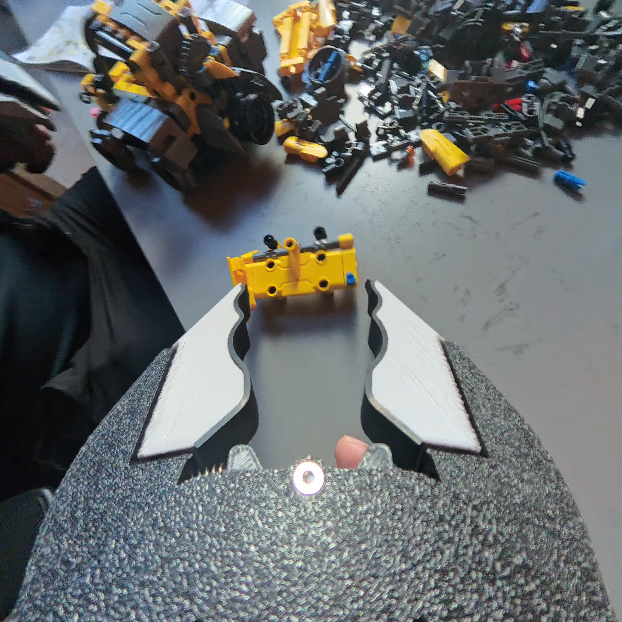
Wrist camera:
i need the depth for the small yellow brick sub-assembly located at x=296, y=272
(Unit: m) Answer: 0.15m.
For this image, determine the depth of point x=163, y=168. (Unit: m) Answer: 0.20m.
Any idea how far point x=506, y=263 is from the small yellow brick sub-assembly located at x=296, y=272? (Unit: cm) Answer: 12cm.
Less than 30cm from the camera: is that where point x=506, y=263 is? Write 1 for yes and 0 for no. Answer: 1
